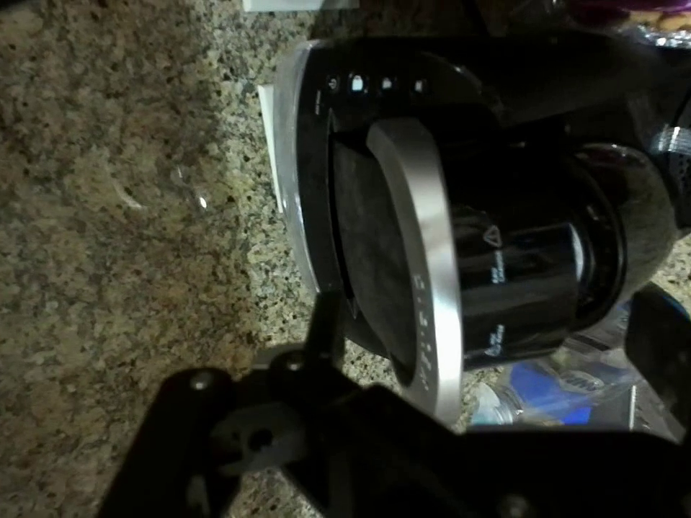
- the point at column 299, row 186 distance from lens: 34.1 cm
- distance camera to the point at column 576, row 122: 29.3 cm
- the point at column 271, row 252 range from camera: 51.1 cm
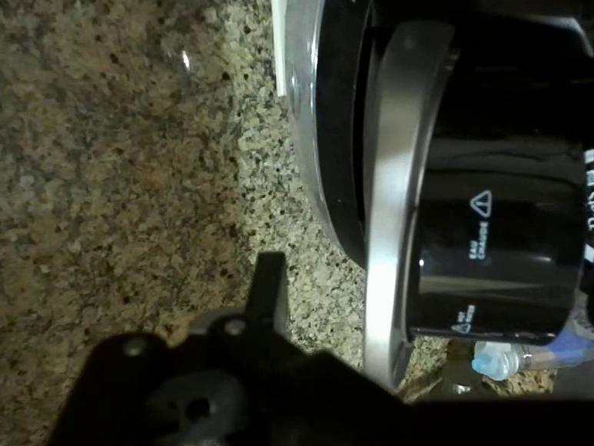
- the point at column 575, row 31 distance from lens: 20.9 cm
- distance camera to the point at column 293, row 198: 52.0 cm
- the point at column 162, row 314 range from camera: 50.8 cm
